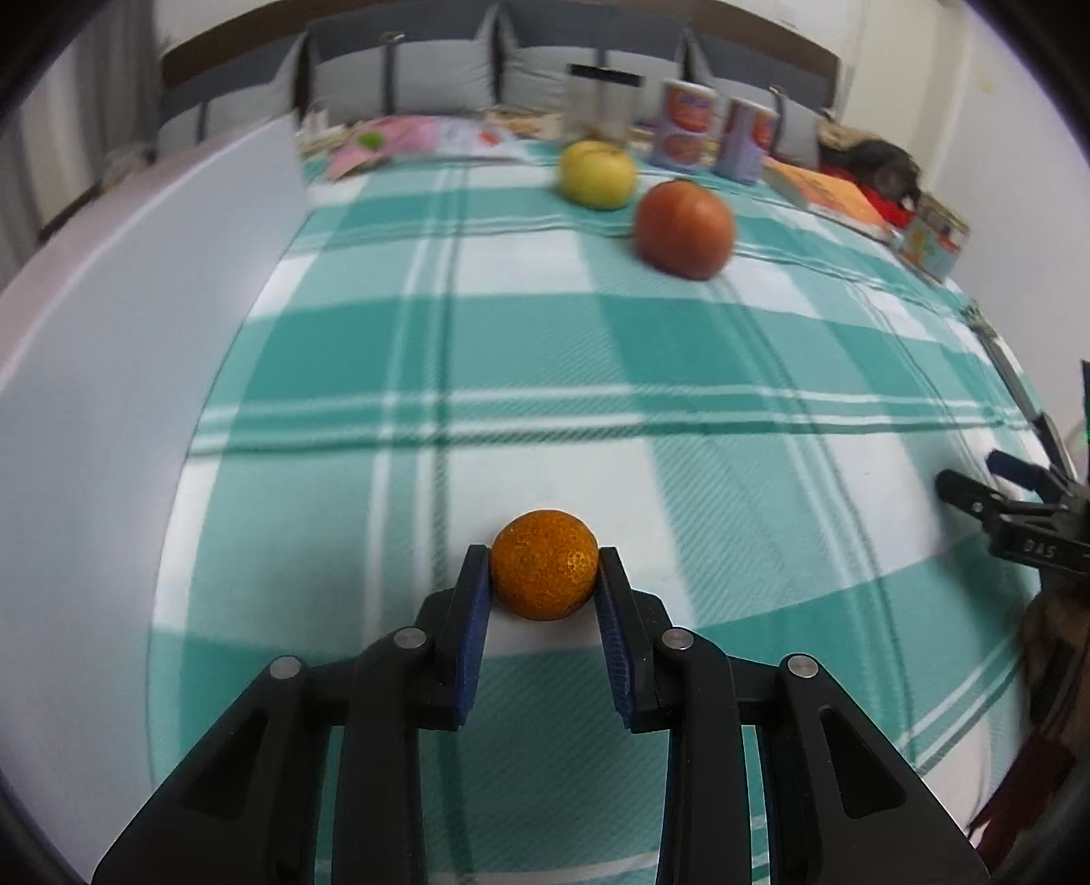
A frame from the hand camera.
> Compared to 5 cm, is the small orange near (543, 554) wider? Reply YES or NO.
NO
